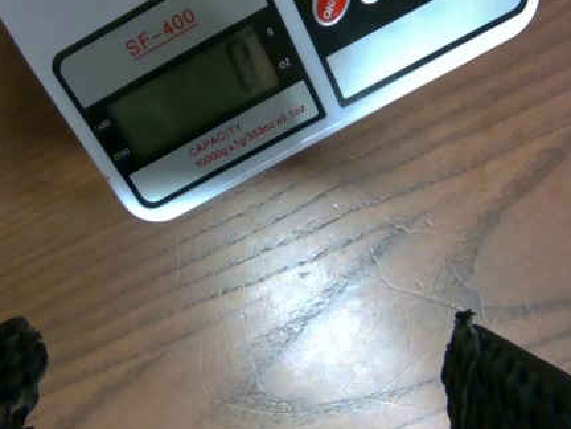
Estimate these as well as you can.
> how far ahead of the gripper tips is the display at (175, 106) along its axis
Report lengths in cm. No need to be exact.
6 cm.
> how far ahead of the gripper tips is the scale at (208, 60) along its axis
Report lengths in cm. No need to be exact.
7 cm.
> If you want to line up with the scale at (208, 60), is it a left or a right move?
Left.
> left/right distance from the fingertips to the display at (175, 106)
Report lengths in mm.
Left by 22 mm.
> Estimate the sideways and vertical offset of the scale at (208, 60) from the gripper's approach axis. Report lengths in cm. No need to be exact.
Left by 1 cm and up by 5 cm.
